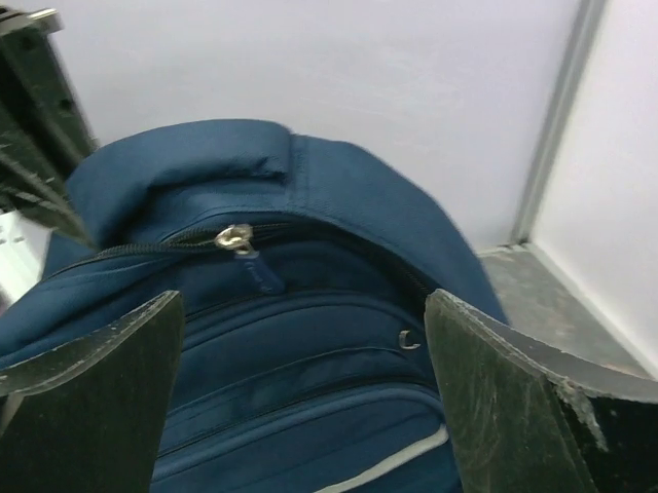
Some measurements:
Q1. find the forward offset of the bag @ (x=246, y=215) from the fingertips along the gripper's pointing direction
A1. Around 0.031 meters forward.

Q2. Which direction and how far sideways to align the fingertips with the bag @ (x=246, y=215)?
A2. Estimate: 0.022 meters to the left.

